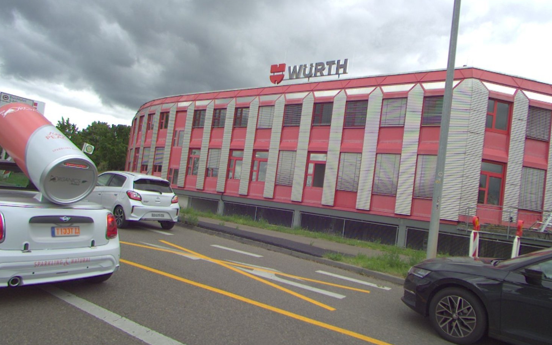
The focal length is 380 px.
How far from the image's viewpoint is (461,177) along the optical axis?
54.4 ft

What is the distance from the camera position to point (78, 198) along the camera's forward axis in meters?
4.36

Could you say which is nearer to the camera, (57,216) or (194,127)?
(57,216)

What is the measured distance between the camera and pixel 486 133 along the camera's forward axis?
668 inches

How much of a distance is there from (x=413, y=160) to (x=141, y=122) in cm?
2532

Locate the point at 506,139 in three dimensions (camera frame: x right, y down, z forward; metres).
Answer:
(10.79, -1.49, 17.05)

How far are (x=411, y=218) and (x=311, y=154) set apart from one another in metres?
7.19

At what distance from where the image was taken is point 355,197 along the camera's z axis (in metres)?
19.8

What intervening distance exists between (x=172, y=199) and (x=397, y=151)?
1222 centimetres

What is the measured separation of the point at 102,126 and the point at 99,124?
180 centimetres

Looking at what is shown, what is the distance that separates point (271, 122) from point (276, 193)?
14.4 feet

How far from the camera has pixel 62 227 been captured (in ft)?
13.8

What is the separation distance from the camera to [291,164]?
22605 mm

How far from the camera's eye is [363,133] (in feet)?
65.9

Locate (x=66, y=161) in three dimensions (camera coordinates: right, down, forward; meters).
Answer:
(-2.19, -0.10, 4.07)

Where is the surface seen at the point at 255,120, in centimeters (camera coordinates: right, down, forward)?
(-130, -328, 2485)

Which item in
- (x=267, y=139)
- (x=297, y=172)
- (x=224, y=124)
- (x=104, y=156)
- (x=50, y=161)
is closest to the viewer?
(x=50, y=161)

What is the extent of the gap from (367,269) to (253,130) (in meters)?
17.8

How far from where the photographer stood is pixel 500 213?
16758mm

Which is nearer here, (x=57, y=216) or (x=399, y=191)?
(x=57, y=216)

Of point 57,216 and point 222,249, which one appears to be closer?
point 57,216

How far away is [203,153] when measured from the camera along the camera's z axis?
2760 centimetres

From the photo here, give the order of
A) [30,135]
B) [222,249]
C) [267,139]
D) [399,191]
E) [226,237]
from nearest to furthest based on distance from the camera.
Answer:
[30,135] < [222,249] < [226,237] < [399,191] < [267,139]
